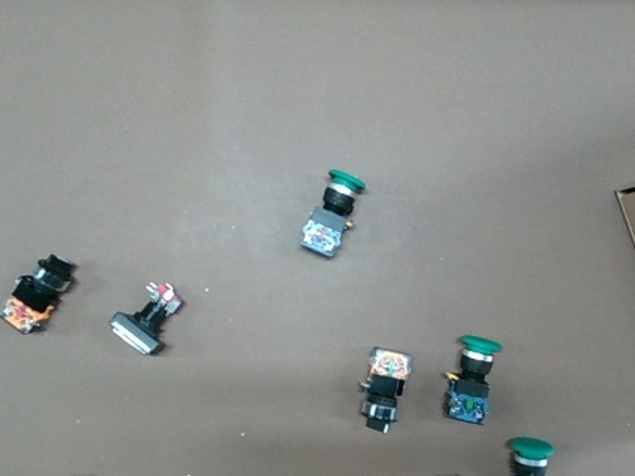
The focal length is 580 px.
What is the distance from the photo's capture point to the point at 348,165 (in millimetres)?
572

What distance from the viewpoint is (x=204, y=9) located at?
1.923ft

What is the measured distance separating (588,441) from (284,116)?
0.434 meters

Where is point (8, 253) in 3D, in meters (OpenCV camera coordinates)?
(-0.307, 0.016, 0.562)

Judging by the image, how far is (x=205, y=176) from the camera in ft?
1.871

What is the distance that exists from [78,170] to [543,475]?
538 millimetres

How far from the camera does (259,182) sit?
0.570 meters

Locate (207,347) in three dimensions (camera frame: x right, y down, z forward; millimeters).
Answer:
(-108, 107, 555)

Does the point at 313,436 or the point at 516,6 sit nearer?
the point at 313,436

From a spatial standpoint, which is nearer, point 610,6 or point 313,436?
point 313,436

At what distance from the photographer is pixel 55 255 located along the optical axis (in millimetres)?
562

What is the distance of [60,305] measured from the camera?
557 millimetres

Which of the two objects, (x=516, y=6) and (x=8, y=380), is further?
(x=516, y=6)

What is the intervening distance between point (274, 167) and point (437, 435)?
1.006 ft

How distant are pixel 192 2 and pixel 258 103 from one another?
0.121 metres

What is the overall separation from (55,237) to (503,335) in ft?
1.477

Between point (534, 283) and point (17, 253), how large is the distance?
51.0 cm

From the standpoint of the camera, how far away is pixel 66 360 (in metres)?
0.553

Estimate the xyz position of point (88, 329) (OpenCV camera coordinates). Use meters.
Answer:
(-0.226, 0.090, 0.556)

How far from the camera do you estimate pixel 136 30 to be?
58.4 centimetres

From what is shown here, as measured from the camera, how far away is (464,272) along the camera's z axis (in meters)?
0.563
